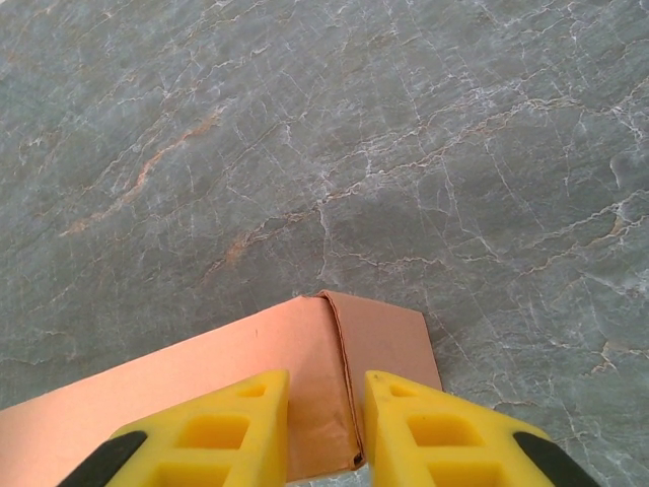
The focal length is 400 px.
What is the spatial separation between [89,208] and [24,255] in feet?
0.286

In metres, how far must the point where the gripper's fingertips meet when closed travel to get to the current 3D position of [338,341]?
0.011

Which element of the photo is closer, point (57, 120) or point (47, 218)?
point (47, 218)

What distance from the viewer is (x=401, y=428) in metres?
0.065

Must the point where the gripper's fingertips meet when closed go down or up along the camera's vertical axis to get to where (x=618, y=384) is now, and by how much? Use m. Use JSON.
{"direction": "down", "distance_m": 0.020}

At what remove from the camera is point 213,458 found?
59mm

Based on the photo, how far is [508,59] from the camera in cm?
19.7

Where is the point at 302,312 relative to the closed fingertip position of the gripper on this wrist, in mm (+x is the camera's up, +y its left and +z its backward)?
(17, 7, -7)

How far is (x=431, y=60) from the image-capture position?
0.706 ft

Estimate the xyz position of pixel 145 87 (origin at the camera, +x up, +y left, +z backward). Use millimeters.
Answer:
(124, 149, -321)

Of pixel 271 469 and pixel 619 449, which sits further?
pixel 619 449

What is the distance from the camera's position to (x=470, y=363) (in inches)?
6.87

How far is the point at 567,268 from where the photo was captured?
0.166 meters

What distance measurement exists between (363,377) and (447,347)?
0.095m

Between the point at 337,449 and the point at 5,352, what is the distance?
0.364 meters

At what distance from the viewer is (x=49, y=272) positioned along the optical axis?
12.73 inches

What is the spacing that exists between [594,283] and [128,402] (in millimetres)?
176

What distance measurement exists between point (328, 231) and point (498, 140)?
0.097m

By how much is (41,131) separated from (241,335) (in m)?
0.395

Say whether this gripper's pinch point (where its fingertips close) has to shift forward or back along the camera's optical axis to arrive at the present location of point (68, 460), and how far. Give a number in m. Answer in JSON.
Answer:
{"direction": "forward", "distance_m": 0.026}

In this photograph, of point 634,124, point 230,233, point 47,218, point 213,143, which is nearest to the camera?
point 634,124

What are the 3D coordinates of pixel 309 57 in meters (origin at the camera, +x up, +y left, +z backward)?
(0.117, 0.012, -0.253)

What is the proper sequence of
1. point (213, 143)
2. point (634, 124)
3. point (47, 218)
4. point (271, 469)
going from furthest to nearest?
1. point (47, 218)
2. point (213, 143)
3. point (634, 124)
4. point (271, 469)

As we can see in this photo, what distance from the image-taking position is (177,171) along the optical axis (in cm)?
28.2

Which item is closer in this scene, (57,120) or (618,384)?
(618,384)

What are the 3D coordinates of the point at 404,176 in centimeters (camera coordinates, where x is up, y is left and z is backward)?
(3.4, -3.9, -20.7)

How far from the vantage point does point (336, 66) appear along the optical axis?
24.2 centimetres
